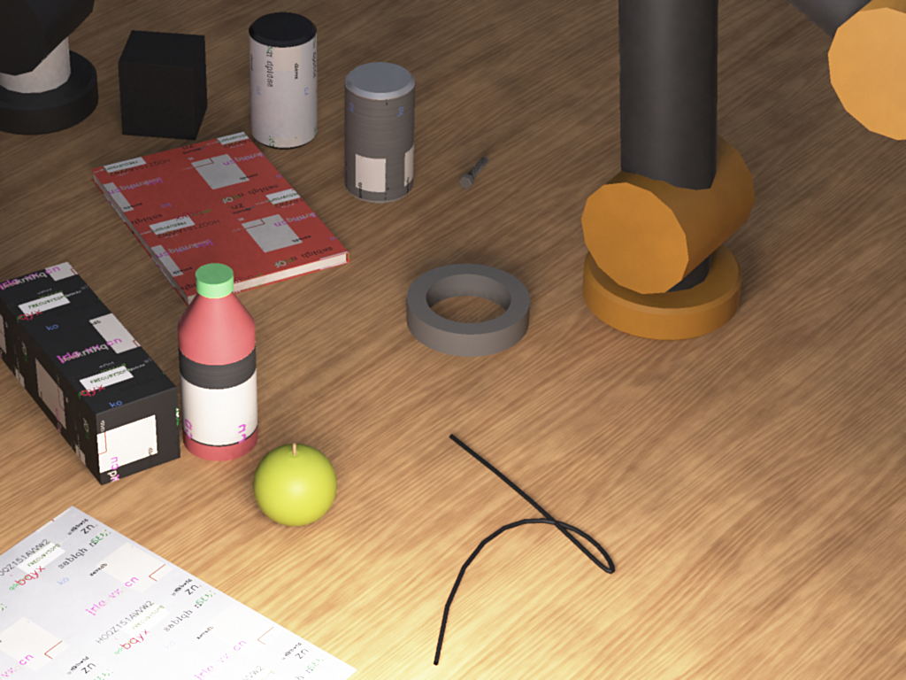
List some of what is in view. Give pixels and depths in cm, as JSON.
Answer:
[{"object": "bolt", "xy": [472, 173], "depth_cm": 234.9}, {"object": "box", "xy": [163, 85], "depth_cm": 236.8}]

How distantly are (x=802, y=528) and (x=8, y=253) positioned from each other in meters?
0.783

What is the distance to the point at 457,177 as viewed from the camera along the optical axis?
2360 millimetres

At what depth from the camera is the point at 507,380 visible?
2097 mm

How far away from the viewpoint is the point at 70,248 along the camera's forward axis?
88.30 inches

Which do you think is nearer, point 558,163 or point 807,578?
point 807,578

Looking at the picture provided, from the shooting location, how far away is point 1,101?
2385 millimetres

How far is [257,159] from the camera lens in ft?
7.723

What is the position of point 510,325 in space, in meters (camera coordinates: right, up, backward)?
(0.050, 0.013, -2.122)

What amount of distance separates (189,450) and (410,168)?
0.438 metres

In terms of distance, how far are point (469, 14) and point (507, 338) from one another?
0.614 m

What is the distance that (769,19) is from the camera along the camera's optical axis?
8.658ft

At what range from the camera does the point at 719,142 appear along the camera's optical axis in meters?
2.146

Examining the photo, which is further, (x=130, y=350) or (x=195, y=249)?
(x=195, y=249)

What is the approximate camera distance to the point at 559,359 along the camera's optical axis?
2.124m

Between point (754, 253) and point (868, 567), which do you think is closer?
point (868, 567)

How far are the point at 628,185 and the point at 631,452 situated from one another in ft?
0.774

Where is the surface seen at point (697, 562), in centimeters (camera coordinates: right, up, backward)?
(19.3, -17.6, -191.0)
